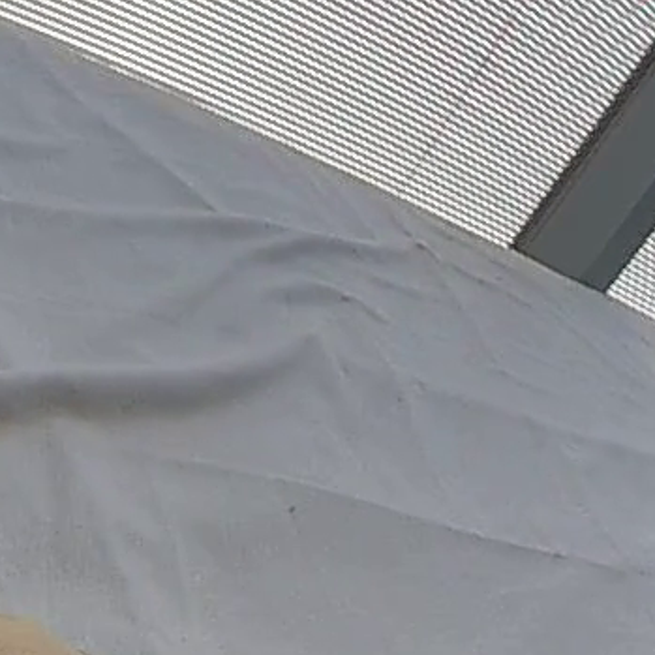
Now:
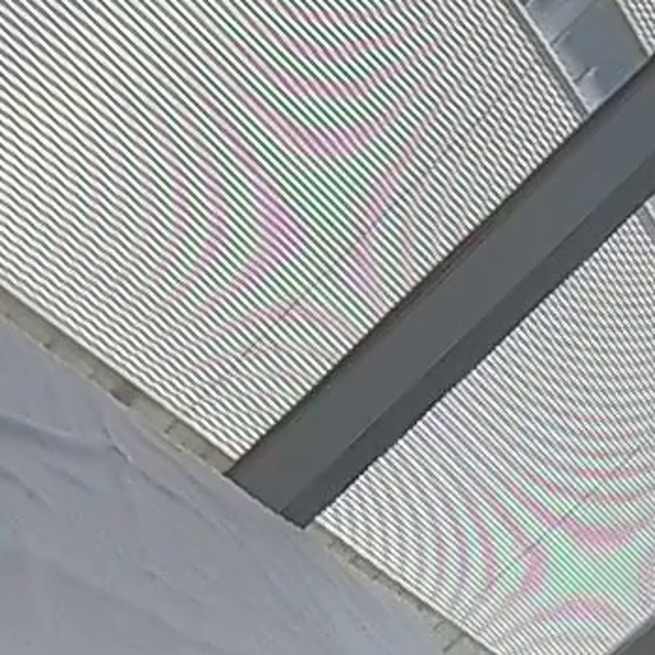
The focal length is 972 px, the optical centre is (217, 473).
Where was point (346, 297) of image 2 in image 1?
[606, 38]
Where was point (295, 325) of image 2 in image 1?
[559, 79]
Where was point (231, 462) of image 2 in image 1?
[511, 244]
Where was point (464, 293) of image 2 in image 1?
out of view
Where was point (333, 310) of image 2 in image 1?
[595, 55]
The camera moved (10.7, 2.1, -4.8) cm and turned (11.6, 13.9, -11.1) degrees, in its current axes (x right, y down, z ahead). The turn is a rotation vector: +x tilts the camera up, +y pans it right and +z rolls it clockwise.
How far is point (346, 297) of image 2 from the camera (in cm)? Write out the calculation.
Same point in image 1: (606, 38)
Lens distortion: too large to triangulate
Estimated depth ≈ 153.0 cm
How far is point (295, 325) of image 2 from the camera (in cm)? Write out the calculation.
Same point in image 1: (559, 79)
Lens distortion: too large to triangulate
Estimated depth ≈ 153.1 cm
